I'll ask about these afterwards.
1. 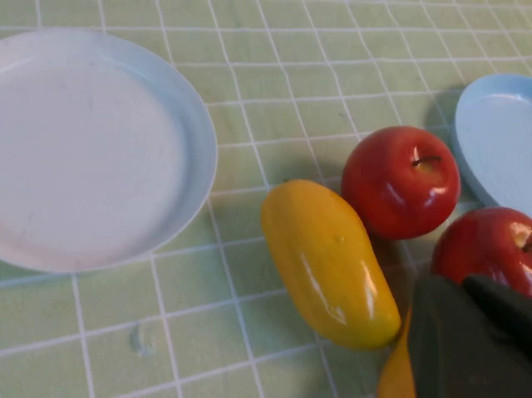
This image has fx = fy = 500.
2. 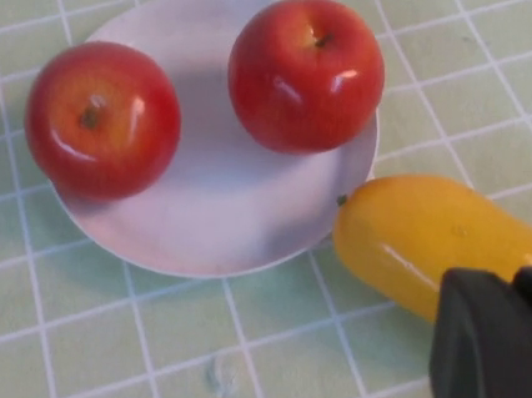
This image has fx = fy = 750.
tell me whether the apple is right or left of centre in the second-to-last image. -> right
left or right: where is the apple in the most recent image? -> left
